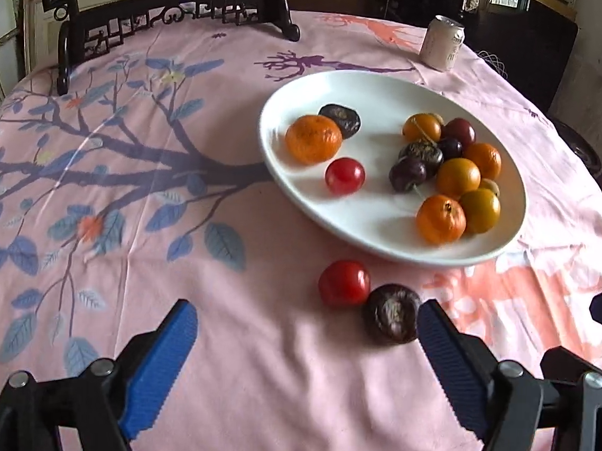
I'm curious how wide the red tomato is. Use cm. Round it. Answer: Roughly 3 centimetres.
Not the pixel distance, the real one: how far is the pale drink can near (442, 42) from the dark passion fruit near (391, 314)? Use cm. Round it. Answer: Roughly 47 centimetres.
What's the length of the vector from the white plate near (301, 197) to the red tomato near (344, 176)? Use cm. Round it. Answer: Roughly 5 centimetres.
